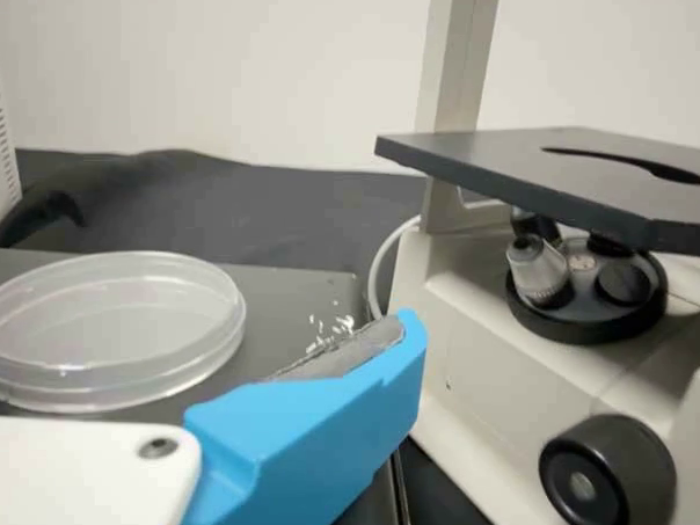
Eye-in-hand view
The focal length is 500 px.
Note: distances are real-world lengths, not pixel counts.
- the spot at pixel (460,203) to the spot at pixel (511,421) straight line: 13.2 centimeters
- the spot at pixel (511,421) depth estimate: 25.3 centimeters
- the spot at pixel (460,203)/the spot at pixel (644,15) closer to camera: the spot at pixel (460,203)
- range to the spot at pixel (555,96): 77.9 centimeters
